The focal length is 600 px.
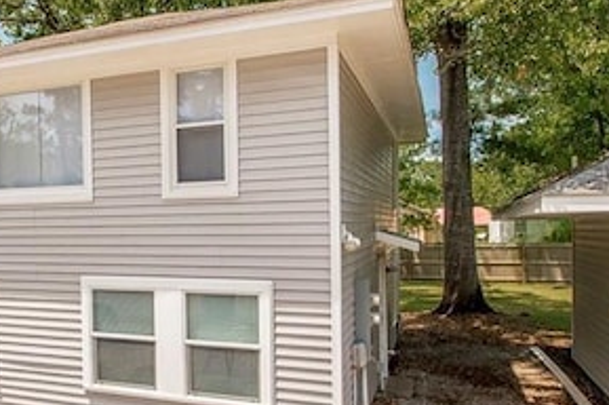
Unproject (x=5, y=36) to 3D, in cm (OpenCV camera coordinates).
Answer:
(-1073, -593, 2022)

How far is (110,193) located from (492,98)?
66.0 ft

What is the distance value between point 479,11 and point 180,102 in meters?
4.30

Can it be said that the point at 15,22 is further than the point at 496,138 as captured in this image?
No

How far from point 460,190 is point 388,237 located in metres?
10.4

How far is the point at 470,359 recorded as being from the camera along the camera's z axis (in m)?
12.4

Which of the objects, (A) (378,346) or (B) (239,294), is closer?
(B) (239,294)

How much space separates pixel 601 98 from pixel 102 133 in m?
15.5

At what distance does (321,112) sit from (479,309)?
42.9 feet

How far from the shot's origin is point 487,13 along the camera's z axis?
8.78m

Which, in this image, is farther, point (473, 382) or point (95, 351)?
point (473, 382)

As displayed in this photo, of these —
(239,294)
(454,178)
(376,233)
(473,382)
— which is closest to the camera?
(239,294)

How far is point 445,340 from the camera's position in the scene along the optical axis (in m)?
14.3

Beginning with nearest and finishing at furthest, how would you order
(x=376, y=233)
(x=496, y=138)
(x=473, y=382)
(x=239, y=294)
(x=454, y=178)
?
(x=239, y=294), (x=376, y=233), (x=473, y=382), (x=454, y=178), (x=496, y=138)

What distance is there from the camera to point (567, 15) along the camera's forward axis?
9.13m

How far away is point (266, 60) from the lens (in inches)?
250

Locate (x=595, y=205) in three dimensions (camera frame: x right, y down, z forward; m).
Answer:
(2.82, 0.06, 6.53)

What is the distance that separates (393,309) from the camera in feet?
41.5

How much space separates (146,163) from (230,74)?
138 centimetres

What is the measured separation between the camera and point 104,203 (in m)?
6.79

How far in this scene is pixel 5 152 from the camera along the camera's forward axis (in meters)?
7.32

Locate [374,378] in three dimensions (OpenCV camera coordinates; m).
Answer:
(0.99, 2.66, 9.07)

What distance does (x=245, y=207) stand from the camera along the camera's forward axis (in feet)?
20.8
